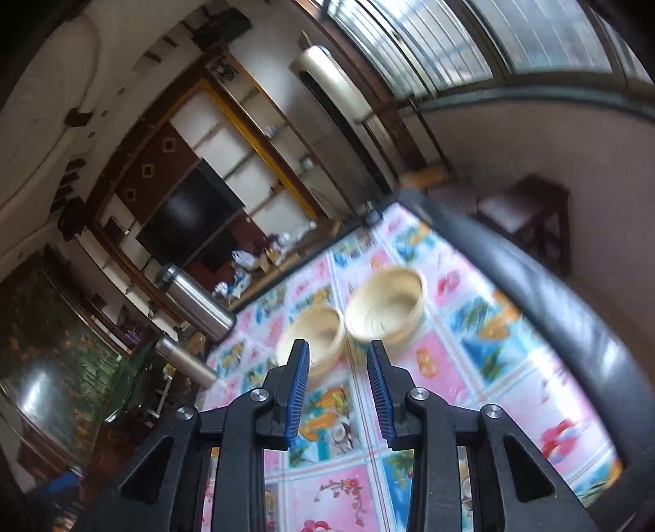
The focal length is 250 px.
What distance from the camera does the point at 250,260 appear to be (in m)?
2.551

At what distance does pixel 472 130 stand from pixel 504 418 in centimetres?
145.6

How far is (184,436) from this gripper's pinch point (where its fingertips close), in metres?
0.088

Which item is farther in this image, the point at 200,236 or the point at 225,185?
the point at 200,236

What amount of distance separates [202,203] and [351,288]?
228.0 cm

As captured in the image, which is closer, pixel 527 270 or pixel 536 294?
pixel 536 294

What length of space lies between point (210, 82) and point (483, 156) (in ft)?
8.000

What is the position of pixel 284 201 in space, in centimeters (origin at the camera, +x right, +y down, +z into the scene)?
(-51.5, -81.8, 246.7)

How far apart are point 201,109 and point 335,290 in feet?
8.199

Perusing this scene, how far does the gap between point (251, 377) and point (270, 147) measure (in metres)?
2.202

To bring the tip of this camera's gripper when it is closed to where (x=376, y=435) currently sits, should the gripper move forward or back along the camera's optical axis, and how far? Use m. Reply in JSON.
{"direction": "forward", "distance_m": 0.149}

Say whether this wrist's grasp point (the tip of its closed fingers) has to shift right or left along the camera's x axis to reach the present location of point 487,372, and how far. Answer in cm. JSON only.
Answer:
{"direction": "right", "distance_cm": 17.9}

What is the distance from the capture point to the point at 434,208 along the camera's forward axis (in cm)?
56.7

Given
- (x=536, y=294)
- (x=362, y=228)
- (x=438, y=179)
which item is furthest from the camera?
(x=438, y=179)

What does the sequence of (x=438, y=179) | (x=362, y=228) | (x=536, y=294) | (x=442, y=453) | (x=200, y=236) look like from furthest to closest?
(x=200, y=236)
(x=438, y=179)
(x=362, y=228)
(x=536, y=294)
(x=442, y=453)

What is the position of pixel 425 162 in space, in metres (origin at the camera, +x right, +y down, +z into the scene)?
(0.620, -0.816, 1.507)

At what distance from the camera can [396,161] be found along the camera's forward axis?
165.3 centimetres

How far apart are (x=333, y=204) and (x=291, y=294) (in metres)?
1.932

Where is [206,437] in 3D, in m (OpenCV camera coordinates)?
(-0.041, 0.050, 0.062)

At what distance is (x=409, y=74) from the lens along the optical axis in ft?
4.603

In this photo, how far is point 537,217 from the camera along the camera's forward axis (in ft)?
2.209

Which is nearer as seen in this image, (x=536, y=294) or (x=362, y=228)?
(x=536, y=294)

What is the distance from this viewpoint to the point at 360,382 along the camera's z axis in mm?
358

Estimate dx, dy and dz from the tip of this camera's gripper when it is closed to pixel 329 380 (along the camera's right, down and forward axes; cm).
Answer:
(-0.9, 12.8, 26.6)

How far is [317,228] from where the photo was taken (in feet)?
7.126

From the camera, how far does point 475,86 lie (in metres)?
0.811

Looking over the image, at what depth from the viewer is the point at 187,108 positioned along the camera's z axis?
1765mm
